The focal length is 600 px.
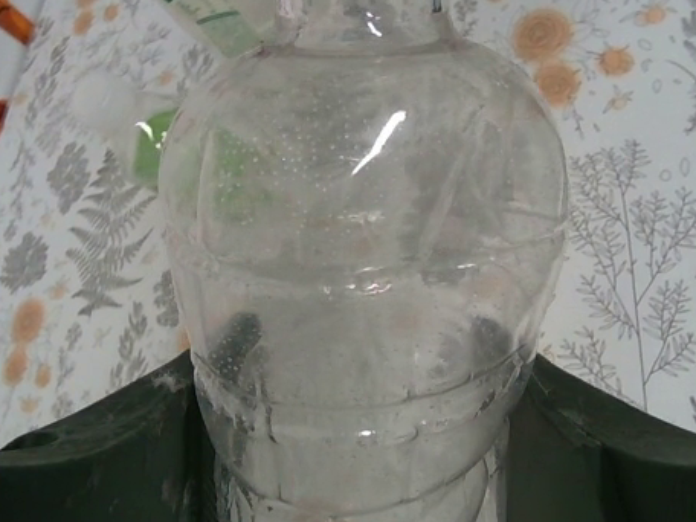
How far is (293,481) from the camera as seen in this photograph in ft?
0.256

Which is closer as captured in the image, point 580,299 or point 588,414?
point 588,414

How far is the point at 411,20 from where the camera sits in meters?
0.073

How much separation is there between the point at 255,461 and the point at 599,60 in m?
0.379

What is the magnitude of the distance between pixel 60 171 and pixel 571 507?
0.600 m

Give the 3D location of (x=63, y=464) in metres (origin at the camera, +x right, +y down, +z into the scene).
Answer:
(-0.028, 0.020, 0.060)

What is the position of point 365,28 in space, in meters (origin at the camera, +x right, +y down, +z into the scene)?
(0.002, -0.029, 0.073)

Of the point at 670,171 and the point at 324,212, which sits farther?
the point at 670,171

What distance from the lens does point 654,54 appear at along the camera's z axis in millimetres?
364

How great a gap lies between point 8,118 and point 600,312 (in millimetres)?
620

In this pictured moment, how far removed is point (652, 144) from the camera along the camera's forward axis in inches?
13.77

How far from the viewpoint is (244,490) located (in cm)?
8.3

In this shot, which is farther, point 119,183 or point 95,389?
point 119,183

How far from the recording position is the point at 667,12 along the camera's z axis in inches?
14.46

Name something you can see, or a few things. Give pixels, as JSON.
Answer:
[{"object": "clear bottle", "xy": [360, 222]}]

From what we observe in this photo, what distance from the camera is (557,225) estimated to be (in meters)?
0.354

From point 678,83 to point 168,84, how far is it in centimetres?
41.5

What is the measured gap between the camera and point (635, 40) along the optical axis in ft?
1.217
